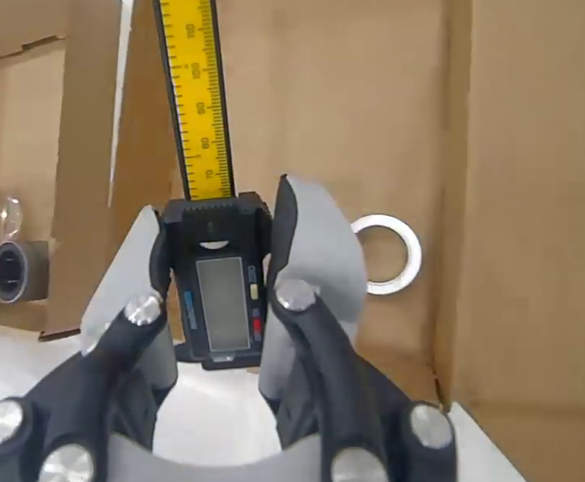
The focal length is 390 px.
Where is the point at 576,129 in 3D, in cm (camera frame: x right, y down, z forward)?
(12.7, -5.0, 18.9)

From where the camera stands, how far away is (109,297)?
0.09 meters

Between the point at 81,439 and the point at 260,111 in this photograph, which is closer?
the point at 81,439

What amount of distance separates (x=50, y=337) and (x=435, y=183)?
29.1cm

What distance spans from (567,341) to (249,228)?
152 mm

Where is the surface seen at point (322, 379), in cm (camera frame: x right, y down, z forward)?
(0.5, 2.6, 7.4)

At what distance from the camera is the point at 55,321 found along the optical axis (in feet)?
0.88

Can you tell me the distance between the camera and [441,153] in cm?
25.6

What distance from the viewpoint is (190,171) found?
0.390 ft

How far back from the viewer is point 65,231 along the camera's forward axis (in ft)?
0.92

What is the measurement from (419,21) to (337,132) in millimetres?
89

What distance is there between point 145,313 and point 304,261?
0.132 ft

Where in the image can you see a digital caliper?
[182, 10]

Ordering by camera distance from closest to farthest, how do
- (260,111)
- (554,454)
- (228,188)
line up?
1. (228,188)
2. (554,454)
3. (260,111)

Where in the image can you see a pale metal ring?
(387, 255)

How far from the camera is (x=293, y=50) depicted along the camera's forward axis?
284mm

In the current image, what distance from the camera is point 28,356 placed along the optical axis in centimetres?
34.1

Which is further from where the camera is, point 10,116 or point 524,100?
point 10,116

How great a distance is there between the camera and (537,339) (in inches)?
7.27
